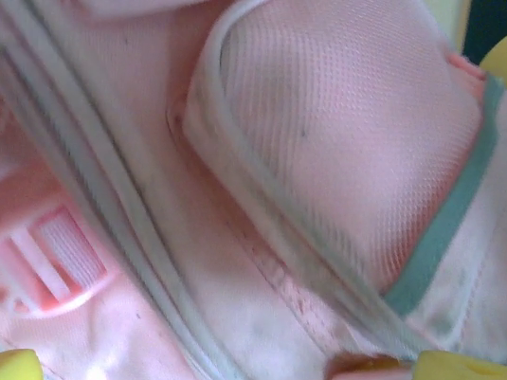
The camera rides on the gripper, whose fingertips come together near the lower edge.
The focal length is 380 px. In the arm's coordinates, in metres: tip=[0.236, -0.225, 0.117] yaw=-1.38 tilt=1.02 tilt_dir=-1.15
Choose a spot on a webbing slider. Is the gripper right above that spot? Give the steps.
Webbing slider: at (38, 261)
Going straight down, the gripper lands at: (100, 319)
Error right in the image ≈ -0.014 m
Error up in the image ≈ 0.022 m
Image right, in the arm's axes = (cos(yaw), sin(yaw)) = (cos(-1.38), sin(-1.38)) = (0.190, -0.982)
Image up, in the arm's axes = (-sin(yaw), cos(yaw)) = (0.982, 0.190)
Move = error right × image right + error up × image up = -0.014 × (0.190, -0.982) + 0.022 × (0.982, 0.190) = (0.019, 0.018) m
Target = tip + move = (0.236, -0.225) + (0.019, 0.018) = (0.255, -0.207) m
Length of the move = √(0.019² + 0.018²) = 0.026 m
Lined up (within 0.02 m)? 0.026 ≥ 0.02, so no
